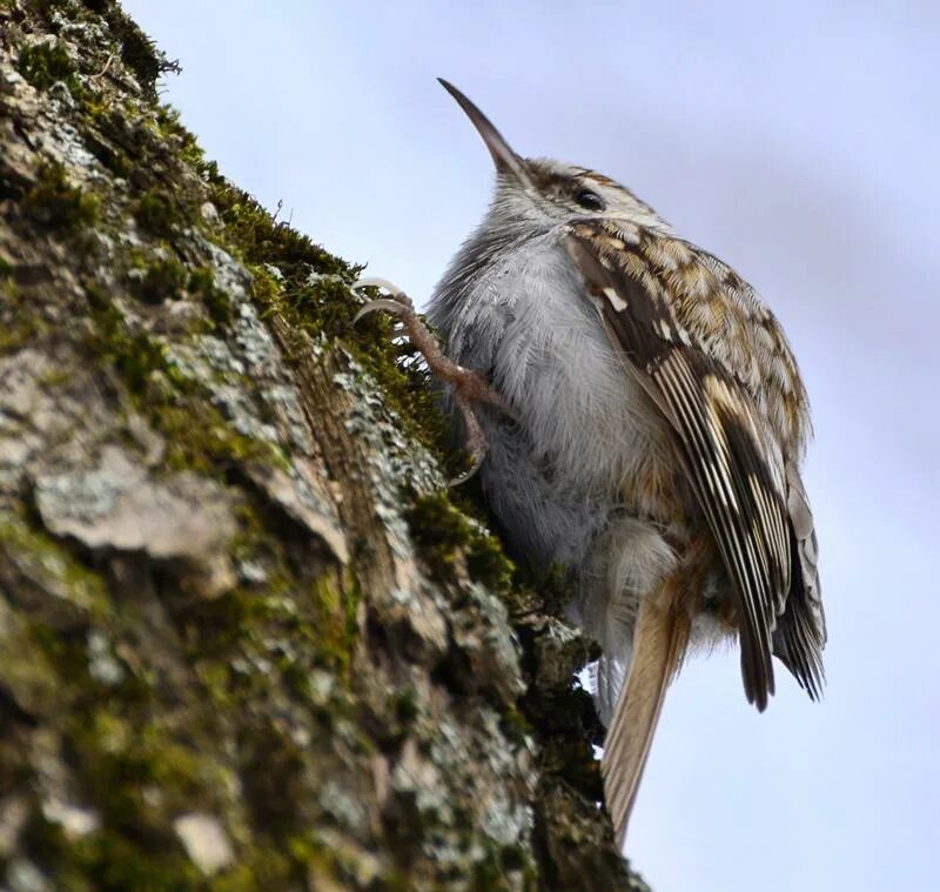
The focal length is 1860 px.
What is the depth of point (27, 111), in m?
0.172
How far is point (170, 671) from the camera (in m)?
0.144
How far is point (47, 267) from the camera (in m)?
0.160
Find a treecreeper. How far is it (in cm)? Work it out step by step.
Location: (631, 438)
Edge pixels: (449, 86), (760, 709)
Size in pixels = √((760 − 449)² + (709 − 86)²) = 696 px
Physical size ≈ 8.3 cm
Depth = focal length × physical size ÷ size in pixels = 1860 × 8.3 ÷ 696 = 22.2 cm
